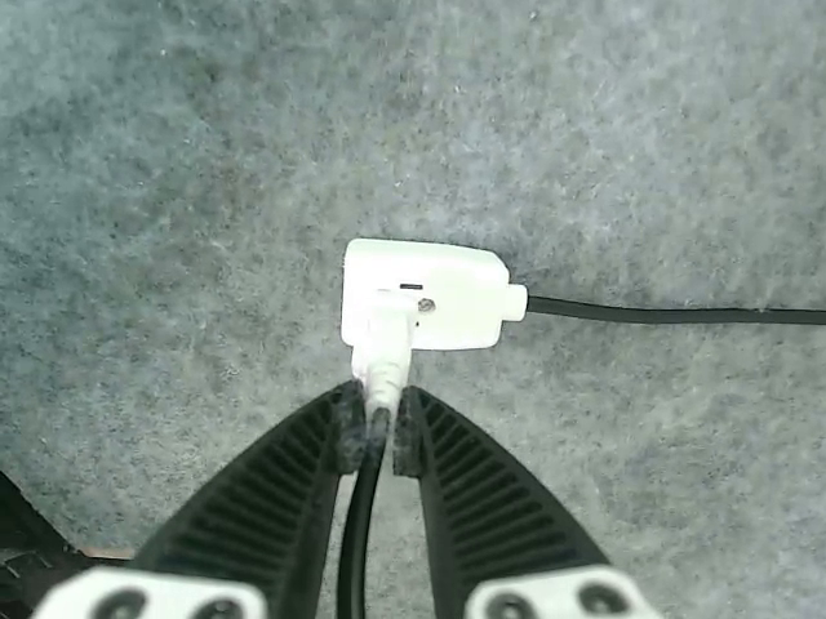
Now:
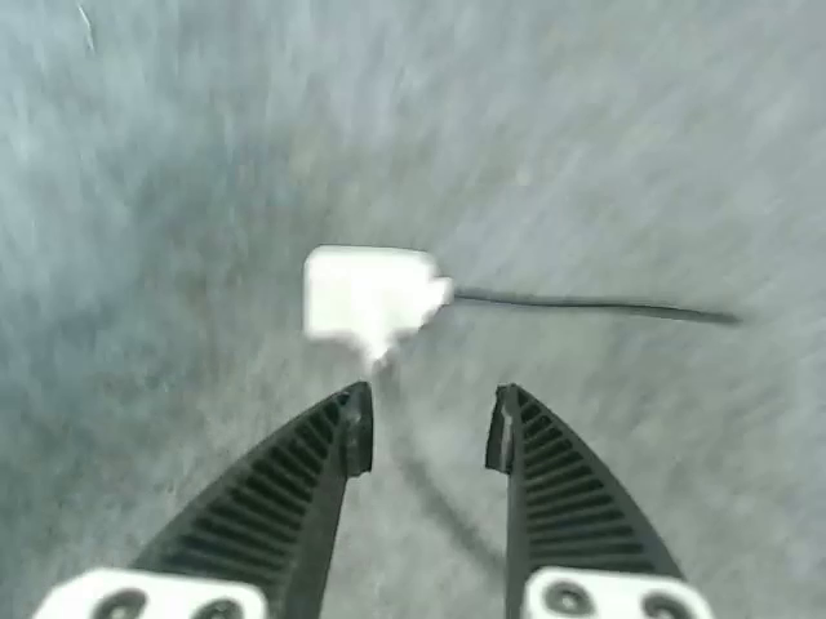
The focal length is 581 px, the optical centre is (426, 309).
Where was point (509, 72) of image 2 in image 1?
out of view
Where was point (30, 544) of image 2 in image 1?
[29, 393]
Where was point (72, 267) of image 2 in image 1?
[27, 34]
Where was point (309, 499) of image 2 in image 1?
on the gripper
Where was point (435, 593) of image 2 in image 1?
hidden
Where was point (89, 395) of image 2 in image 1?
[73, 221]
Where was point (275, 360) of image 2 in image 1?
[316, 193]
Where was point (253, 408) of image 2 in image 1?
[288, 256]
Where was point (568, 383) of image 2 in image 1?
[735, 259]
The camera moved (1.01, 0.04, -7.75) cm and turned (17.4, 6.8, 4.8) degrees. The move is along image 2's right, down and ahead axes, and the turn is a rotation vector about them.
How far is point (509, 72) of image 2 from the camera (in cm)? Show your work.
Match in image 1: out of view, so can't triangulate
Estimated depth ≈ 24.6 cm
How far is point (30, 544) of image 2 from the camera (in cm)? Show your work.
Match in image 1: (29, 393)
Lens distortion: small
Without the rotation = (29, 393) rotated by (-17.4, -6.8, -4.8) degrees = (-119, 654)
Parallax in x = -119 - 30 = -149 px
Pixels from centre = -119 - 426 = -545 px
Depth = (focal length · move right - pixels from centre · move ahead) / parallax = (581 · 1.01 - (-545) · (-7.75)) / (-149) = (586.81 - 4223.75) / (-149) = -3636.94 / (-149) = 24.4 cm
